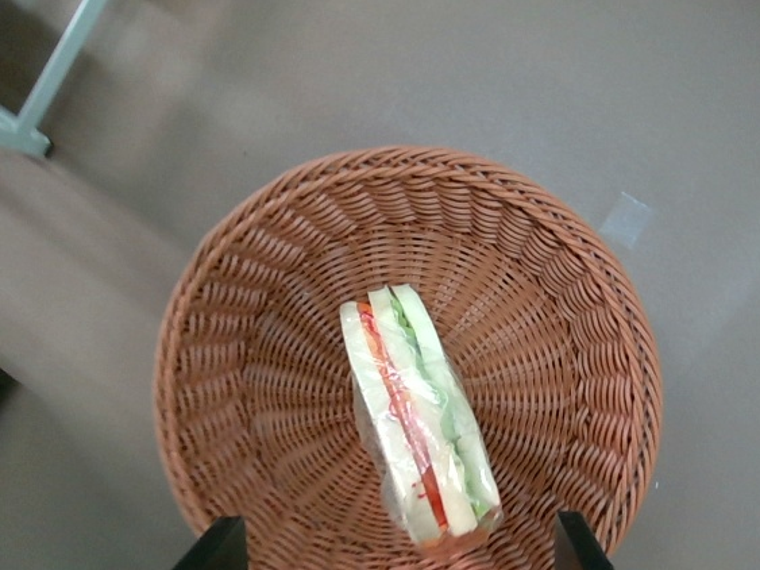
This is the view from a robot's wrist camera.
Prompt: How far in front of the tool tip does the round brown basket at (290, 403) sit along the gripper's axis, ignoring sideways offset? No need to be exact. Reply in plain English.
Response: Ignoring sideways offset, the round brown basket at (290, 403) is ahead of the fingertips along the tool axis by 18 cm.

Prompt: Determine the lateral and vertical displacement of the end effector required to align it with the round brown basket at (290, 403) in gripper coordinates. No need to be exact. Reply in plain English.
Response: To line the gripper up with the round brown basket at (290, 403) in its own frame, it should move 8 cm left and 3 cm down.

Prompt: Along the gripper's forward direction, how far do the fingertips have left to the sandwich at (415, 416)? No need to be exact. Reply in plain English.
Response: The forward offset of the sandwich at (415, 416) from the gripper's fingertips along the approach axis is 10 cm.

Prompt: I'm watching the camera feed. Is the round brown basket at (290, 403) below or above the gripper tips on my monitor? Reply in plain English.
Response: The round brown basket at (290, 403) appears above the gripper tips in the picture.

